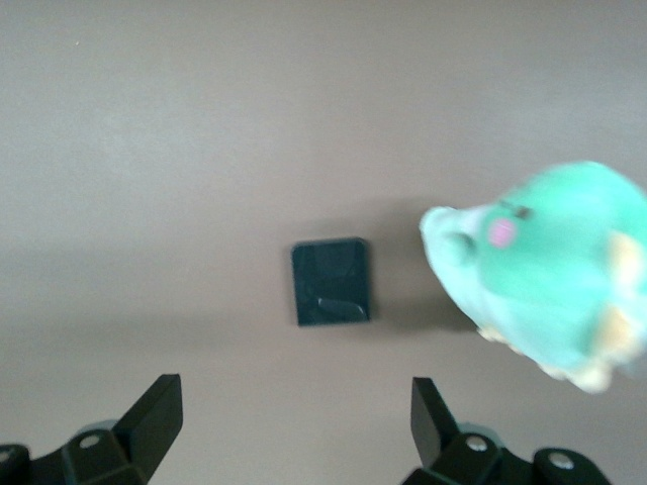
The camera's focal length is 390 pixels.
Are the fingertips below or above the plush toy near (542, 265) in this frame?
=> Below
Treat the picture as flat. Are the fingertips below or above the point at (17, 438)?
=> Above
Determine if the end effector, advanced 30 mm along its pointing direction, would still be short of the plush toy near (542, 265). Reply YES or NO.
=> YES
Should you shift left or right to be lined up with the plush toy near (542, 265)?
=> Right
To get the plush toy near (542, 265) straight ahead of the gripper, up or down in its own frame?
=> Up
